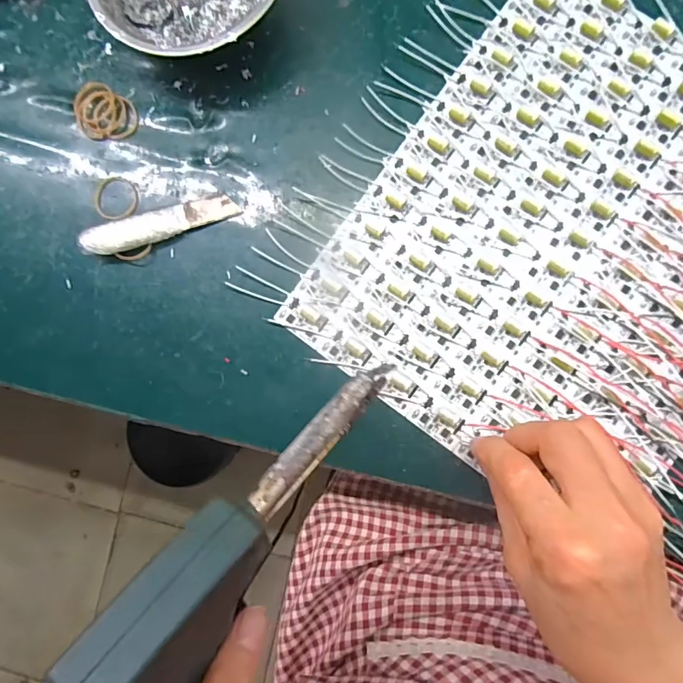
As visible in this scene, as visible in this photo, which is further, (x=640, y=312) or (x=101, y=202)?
(x=101, y=202)

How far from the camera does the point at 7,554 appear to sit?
3.716 ft

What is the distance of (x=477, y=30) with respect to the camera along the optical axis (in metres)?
0.295

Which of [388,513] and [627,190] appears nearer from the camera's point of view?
[627,190]

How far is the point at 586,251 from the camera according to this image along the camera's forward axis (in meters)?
0.282

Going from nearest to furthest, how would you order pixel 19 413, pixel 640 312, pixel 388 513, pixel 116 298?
pixel 640 312 → pixel 116 298 → pixel 388 513 → pixel 19 413

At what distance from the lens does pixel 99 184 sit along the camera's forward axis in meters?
0.314

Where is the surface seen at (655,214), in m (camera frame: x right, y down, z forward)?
(0.189, -0.077, 0.279)

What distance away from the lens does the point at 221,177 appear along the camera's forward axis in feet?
1.007

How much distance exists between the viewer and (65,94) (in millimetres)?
320

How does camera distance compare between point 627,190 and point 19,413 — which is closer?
point 627,190

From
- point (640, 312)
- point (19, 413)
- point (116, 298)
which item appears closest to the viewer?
point (640, 312)

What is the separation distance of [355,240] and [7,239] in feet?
0.788

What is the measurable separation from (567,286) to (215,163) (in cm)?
23.9

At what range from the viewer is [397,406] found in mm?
289

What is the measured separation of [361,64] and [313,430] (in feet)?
0.788

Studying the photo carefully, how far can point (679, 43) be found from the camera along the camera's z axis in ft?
0.930

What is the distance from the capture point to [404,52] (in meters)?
0.300

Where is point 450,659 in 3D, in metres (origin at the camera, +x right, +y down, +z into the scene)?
(0.072, 0.211, 0.307)

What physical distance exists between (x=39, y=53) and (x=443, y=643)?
496 millimetres

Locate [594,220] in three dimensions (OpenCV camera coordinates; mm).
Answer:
(154, -74, 283)

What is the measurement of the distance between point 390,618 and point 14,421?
1.113 metres

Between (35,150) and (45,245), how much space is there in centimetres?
6.7
